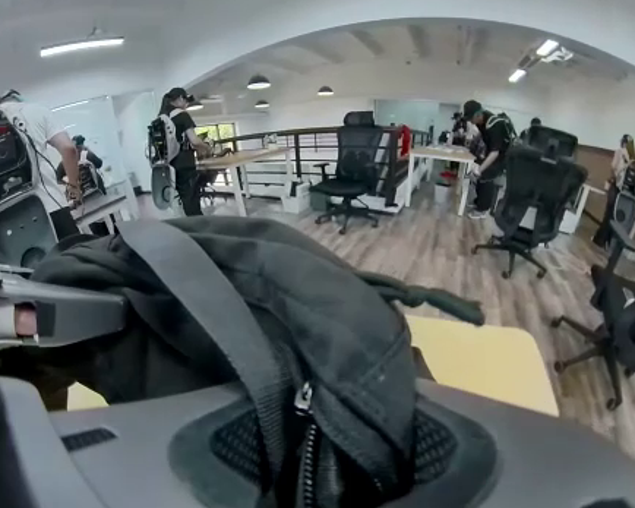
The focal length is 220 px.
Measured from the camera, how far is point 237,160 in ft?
7.29

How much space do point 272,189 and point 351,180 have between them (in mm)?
1651

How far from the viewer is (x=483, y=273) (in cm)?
149.3

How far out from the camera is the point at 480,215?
2.48 meters

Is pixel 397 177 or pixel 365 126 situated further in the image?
pixel 397 177

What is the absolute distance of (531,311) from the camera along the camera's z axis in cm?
109.5

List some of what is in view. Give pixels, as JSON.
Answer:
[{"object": "zip", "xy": [300, 475]}]

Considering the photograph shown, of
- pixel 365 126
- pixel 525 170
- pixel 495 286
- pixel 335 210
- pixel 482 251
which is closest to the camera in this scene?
pixel 525 170

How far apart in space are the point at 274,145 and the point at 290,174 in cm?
43.6

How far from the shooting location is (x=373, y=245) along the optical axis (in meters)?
1.97

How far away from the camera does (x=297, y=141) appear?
2.81 metres

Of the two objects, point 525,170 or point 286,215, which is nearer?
point 525,170

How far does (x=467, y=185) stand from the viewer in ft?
7.57

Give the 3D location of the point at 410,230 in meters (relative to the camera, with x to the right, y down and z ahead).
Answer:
(0.982, -0.255, 2.207)

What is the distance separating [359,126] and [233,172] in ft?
4.59

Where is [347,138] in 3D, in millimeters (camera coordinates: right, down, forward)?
(309, -1260, 2234)

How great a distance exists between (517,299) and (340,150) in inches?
86.65

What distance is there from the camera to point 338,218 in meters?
2.55
